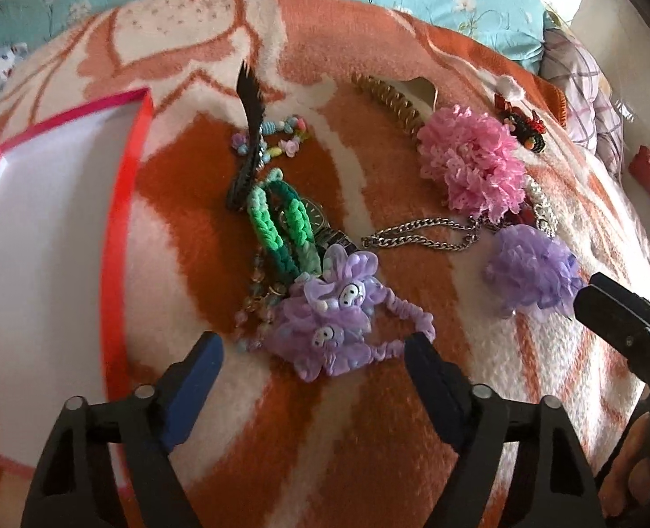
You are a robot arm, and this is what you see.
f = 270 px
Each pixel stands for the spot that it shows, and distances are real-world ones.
* **direct distance the point at (269, 466)–the point at (396, 42):** 512 mm
* **farther of the point at (211, 83) and the point at (177, 301):** the point at (211, 83)
* **the point at (365, 58) observed depth:** 277 mm
* **farther target (the point at (396, 42), the point at (341, 315)):** the point at (396, 42)
* **the point at (269, 466) camera range:** 108 mm
* **camera range to the point at (477, 145):** 170 mm
